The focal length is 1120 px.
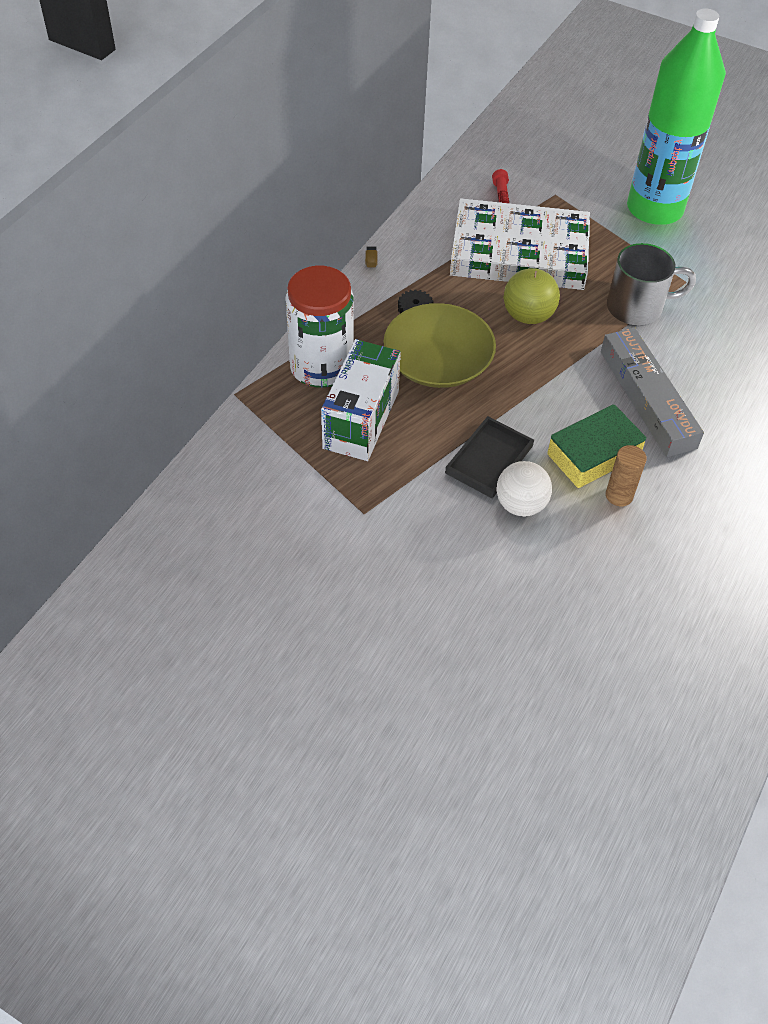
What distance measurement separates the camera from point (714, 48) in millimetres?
1495

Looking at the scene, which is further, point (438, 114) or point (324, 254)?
point (438, 114)

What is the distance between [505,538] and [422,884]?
430 mm

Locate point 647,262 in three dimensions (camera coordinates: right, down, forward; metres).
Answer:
(0.369, -0.349, 1.573)

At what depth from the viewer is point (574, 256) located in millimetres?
1603

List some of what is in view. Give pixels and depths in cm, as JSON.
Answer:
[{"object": "plug", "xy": [371, 257], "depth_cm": 162.3}, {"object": "box", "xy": [360, 400], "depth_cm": 137.4}]

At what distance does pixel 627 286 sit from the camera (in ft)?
5.004

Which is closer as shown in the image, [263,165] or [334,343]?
[334,343]

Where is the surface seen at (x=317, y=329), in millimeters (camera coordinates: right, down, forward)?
(-83, -227, 1395)

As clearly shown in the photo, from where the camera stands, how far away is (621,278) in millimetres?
1527

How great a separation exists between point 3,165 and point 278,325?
121.7cm

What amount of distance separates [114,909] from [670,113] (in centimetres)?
123.4

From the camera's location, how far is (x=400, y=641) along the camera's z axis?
1.271m

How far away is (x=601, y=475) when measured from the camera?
1.411 m

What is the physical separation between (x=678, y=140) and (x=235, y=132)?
712mm

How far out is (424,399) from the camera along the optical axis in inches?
58.33

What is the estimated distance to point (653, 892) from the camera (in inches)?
43.81

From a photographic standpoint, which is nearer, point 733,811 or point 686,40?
point 733,811
